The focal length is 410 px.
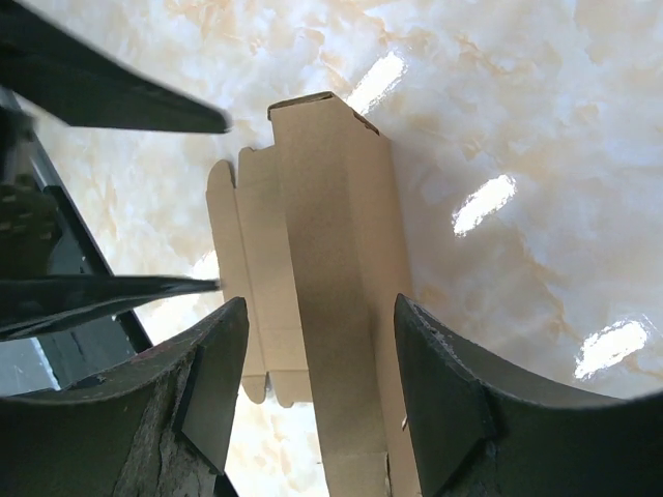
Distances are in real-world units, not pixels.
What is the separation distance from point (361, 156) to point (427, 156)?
0.065 m

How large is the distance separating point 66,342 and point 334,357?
341 mm

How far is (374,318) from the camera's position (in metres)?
0.144

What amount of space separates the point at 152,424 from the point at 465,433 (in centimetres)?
5.5

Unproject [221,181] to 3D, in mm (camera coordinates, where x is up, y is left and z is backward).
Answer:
(47, 74, -272)

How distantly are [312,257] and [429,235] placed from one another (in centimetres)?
9.2

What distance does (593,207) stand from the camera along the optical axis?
0.176 metres

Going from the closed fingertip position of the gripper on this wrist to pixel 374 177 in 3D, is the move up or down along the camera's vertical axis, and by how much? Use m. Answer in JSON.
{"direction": "up", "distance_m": 0.052}

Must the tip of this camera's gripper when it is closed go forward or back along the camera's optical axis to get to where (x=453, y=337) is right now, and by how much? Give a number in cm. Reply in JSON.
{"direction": "back", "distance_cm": 4.4}

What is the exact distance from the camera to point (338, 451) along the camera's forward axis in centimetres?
14.4

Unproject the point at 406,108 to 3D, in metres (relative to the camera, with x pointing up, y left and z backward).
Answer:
(0.075, -0.039, -0.210)

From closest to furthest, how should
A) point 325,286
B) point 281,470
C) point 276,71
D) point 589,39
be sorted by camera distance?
point 325,286
point 589,39
point 276,71
point 281,470

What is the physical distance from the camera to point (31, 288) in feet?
0.417

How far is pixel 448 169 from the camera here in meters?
0.203

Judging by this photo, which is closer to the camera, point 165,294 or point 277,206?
point 165,294

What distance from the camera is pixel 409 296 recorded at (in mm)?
210

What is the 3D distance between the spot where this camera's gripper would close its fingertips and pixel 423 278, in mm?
84

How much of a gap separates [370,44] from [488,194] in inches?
4.01

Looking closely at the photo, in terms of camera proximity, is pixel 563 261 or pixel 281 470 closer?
pixel 563 261

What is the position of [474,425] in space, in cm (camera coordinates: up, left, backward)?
(-3.1, -2.5, -7.1)

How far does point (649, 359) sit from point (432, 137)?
0.455ft

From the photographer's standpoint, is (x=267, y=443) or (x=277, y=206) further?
(x=267, y=443)

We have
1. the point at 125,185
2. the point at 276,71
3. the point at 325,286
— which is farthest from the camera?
the point at 125,185

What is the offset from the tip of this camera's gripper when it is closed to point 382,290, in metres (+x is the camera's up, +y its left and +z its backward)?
(0.005, -0.024, -0.011)

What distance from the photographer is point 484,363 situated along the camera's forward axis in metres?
0.088

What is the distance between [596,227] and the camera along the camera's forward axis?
17.6 cm

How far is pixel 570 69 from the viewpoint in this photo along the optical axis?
0.574 feet
